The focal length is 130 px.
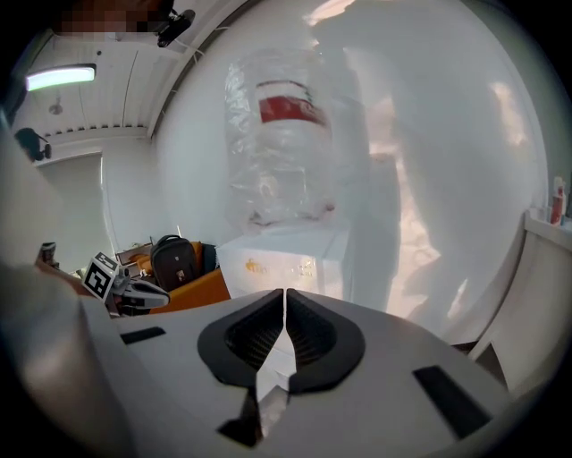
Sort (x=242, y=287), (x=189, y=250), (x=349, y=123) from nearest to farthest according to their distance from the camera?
(x=242, y=287) < (x=349, y=123) < (x=189, y=250)

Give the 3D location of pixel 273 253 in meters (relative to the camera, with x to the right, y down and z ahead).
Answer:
(-0.020, 0.040, 0.192)

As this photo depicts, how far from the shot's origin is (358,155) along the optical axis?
37.3 centimetres

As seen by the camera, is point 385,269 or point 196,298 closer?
point 385,269

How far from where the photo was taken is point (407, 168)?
12.10 inches

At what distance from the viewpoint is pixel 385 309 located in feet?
1.35

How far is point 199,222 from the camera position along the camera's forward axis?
1.04m

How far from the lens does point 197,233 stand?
43.80 inches

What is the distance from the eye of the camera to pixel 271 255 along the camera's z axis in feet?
0.64

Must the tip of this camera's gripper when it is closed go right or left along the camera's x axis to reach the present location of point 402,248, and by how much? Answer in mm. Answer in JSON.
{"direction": "right", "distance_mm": 376}

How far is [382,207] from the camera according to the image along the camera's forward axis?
37.0 centimetres

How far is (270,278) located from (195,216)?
118.7 centimetres

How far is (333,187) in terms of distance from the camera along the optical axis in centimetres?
43.2

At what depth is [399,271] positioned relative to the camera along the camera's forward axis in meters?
0.37

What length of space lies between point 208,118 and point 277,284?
112.7 cm

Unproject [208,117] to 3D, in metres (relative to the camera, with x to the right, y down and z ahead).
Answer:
(-0.556, -0.762, 0.714)

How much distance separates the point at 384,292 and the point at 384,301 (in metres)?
0.04

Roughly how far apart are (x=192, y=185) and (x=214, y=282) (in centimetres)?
82.5

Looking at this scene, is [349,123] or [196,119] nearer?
[349,123]

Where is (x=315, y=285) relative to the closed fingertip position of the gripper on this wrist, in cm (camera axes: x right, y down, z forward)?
(4.3, 2.7, 6.4)

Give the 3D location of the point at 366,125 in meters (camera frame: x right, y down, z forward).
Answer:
(0.251, -0.320, 0.334)

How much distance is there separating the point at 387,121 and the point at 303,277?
1.654 ft

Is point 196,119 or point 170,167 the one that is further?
point 170,167

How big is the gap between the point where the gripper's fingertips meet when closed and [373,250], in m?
0.42

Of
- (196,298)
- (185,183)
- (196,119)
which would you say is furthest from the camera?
(185,183)

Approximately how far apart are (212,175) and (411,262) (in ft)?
3.69

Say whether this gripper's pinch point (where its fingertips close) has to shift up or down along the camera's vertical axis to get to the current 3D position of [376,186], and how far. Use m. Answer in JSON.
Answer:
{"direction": "up", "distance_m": 0.177}
